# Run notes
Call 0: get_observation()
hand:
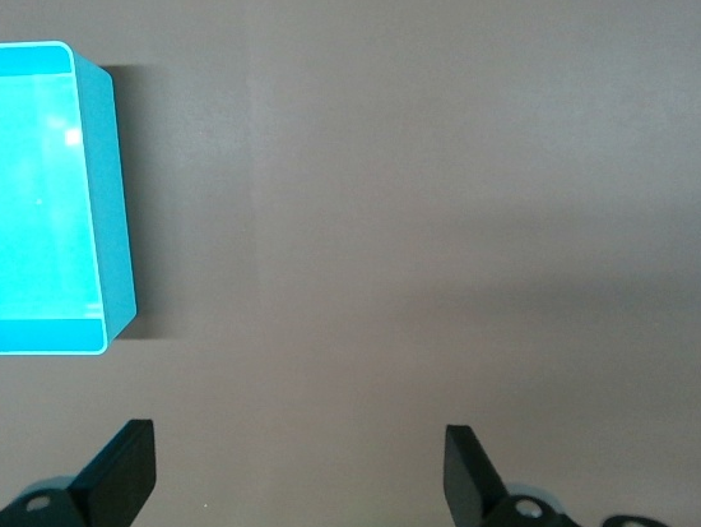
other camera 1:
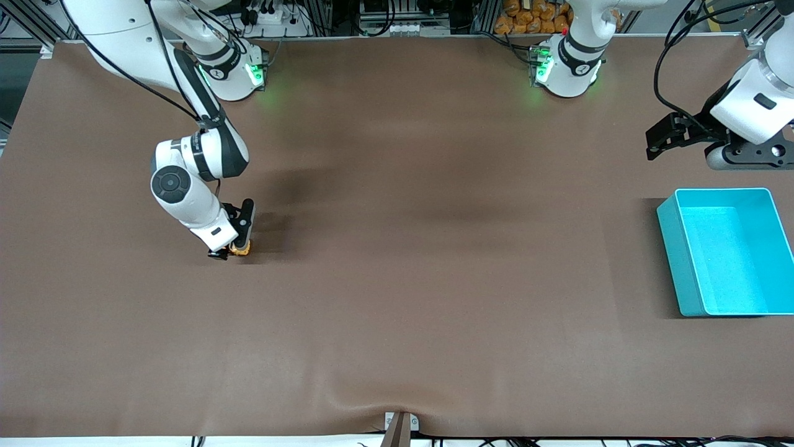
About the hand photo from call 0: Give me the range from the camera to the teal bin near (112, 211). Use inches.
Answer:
21.6 in
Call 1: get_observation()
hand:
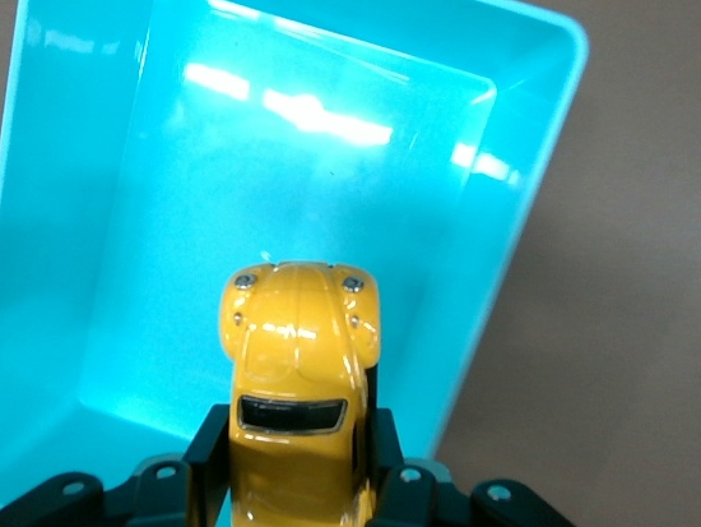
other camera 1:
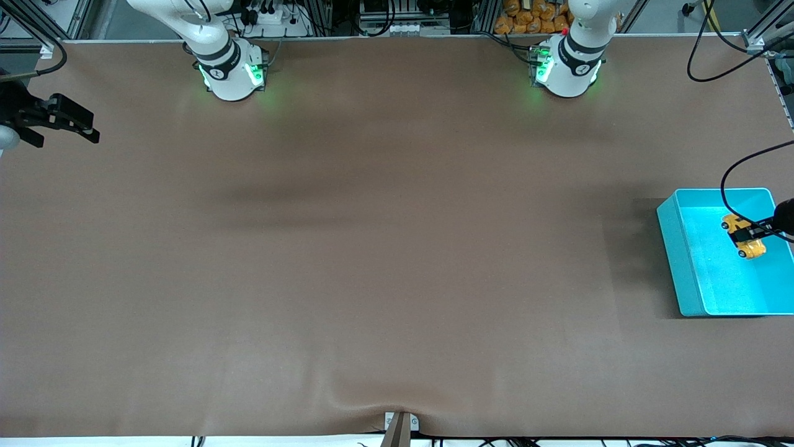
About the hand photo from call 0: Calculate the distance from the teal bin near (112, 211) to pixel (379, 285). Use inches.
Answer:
12.7 in
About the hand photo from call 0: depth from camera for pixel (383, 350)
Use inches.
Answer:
24.8 in
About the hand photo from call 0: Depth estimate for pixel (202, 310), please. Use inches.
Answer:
24.4 in
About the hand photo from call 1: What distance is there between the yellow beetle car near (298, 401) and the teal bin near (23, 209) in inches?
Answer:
8.3 in
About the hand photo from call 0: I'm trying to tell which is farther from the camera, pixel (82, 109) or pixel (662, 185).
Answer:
pixel (662, 185)
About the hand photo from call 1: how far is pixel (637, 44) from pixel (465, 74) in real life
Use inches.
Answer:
4.0 in
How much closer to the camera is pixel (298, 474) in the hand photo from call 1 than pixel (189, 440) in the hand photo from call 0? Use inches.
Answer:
20.5 in
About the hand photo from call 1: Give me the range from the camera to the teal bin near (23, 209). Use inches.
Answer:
10.1 in
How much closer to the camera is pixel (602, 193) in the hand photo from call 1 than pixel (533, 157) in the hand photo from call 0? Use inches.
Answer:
10.6 in
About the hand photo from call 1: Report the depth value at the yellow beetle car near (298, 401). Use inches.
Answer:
5.3 in
